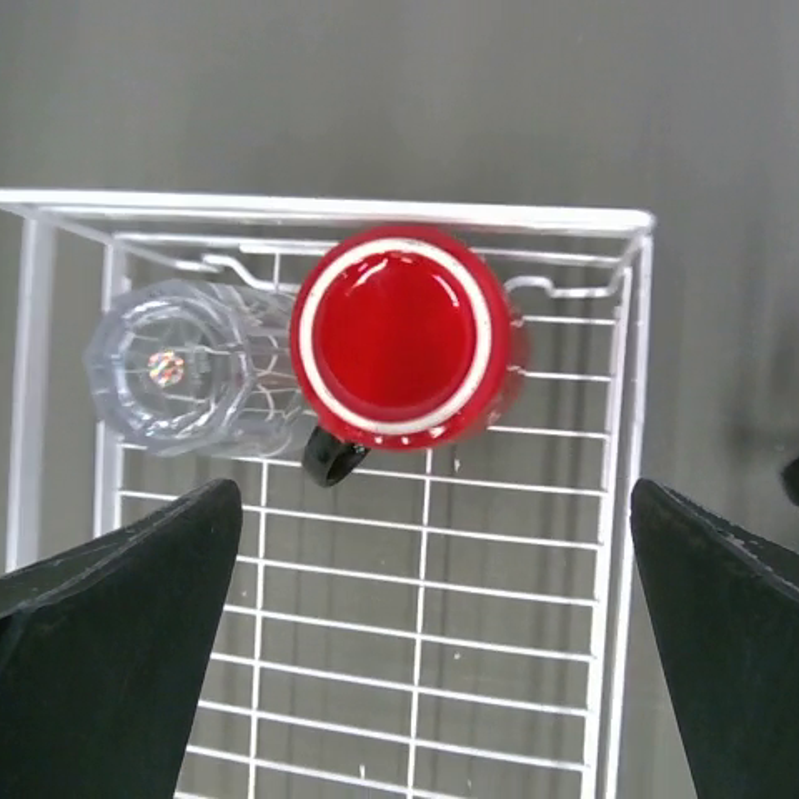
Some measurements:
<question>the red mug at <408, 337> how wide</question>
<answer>about 0.080 m</answer>
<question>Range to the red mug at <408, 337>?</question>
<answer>about 0.232 m</answer>
